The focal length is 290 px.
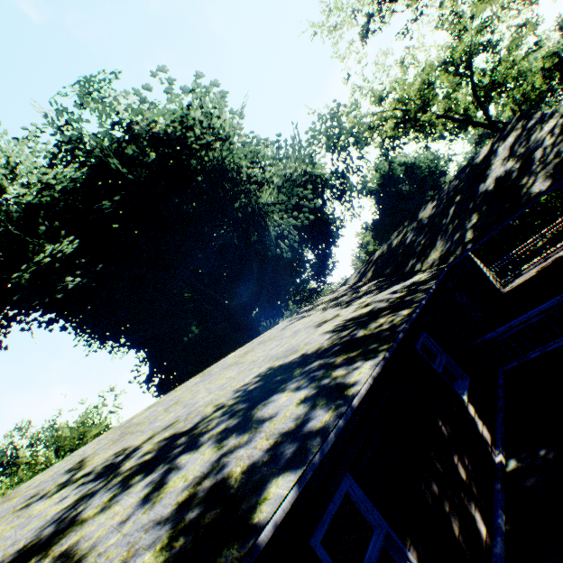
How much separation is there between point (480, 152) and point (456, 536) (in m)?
12.5

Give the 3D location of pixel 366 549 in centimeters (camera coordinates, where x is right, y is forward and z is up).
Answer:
(192, 656, -605)

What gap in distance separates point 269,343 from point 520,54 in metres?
33.1

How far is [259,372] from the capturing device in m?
6.07

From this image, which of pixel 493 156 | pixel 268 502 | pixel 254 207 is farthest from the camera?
pixel 254 207

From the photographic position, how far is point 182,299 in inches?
870

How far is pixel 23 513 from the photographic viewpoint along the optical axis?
14.1ft

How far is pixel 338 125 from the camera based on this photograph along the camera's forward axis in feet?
64.6

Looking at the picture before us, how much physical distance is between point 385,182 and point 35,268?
77206 millimetres

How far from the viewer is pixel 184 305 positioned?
68.9 feet

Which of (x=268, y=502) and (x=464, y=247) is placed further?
(x=464, y=247)

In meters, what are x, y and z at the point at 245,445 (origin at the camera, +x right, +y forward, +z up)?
(-0.40, 3.21, -1.81)

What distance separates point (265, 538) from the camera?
6.67 feet

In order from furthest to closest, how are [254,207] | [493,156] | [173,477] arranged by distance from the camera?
1. [254,207]
2. [493,156]
3. [173,477]

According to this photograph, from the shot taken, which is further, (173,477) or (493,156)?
(493,156)

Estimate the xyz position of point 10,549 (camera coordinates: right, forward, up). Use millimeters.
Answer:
(-3130, 3355, -3097)

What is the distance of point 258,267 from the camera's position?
66.4 ft

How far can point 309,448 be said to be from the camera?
2592mm

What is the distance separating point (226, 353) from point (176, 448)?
1669cm

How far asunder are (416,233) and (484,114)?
78.0ft

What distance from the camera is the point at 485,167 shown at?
10125mm

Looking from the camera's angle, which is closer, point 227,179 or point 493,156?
point 493,156

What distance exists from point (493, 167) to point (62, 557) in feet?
43.0
